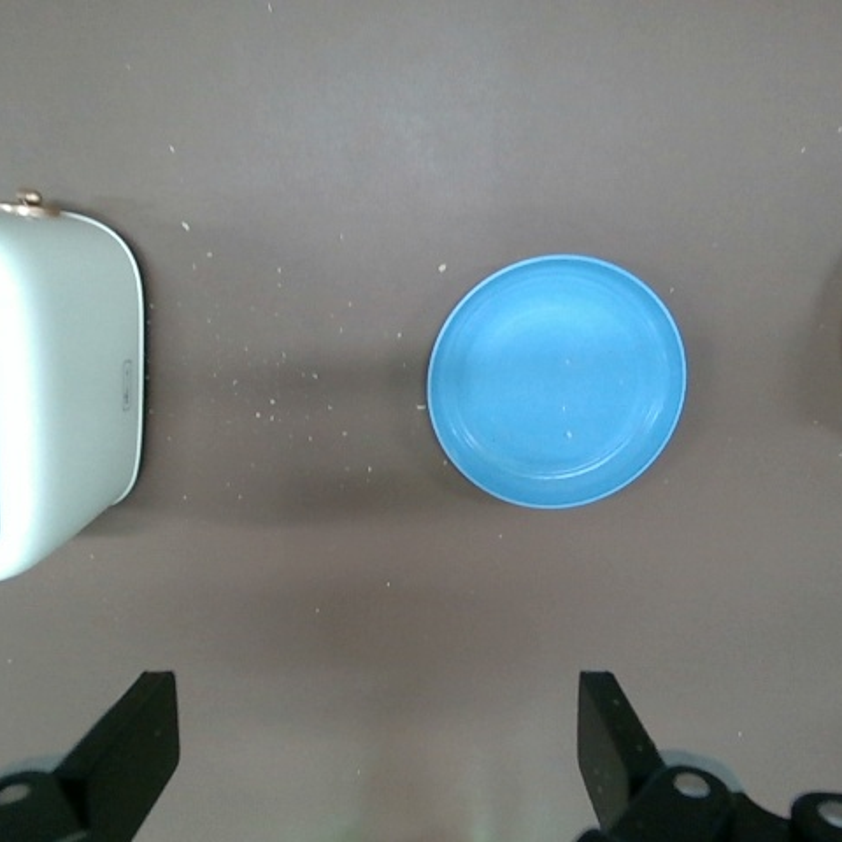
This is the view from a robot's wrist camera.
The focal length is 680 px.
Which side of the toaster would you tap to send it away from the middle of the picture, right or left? right
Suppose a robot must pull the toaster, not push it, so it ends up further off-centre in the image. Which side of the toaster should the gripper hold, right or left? left
